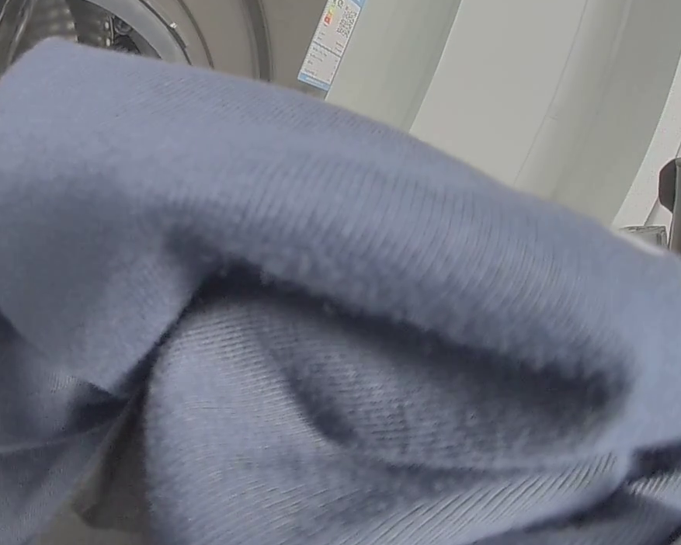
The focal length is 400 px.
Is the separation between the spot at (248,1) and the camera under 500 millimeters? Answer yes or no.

yes

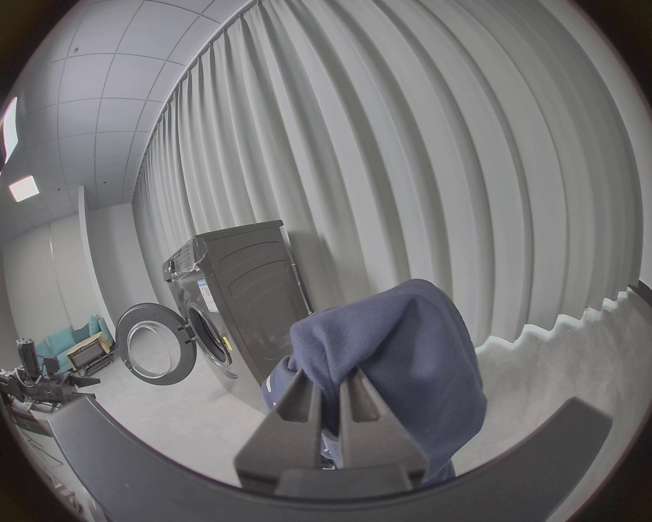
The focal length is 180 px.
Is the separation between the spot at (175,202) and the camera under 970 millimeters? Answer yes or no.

no

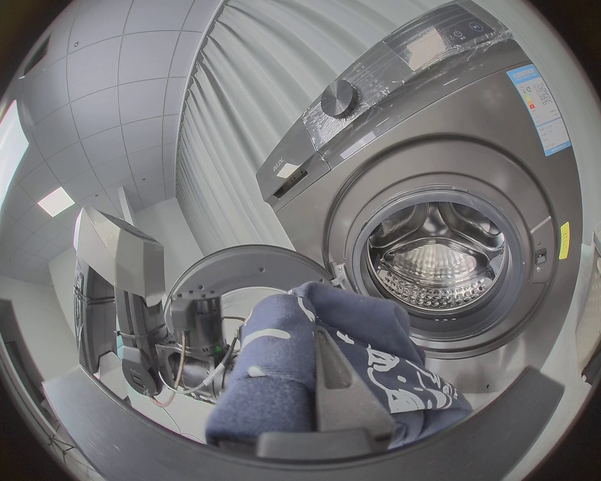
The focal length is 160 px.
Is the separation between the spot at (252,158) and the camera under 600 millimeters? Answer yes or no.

no

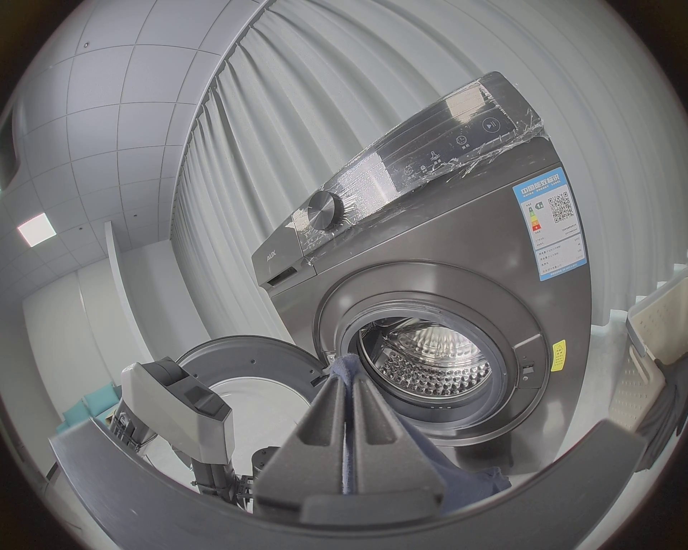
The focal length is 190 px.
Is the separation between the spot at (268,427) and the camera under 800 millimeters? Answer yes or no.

yes

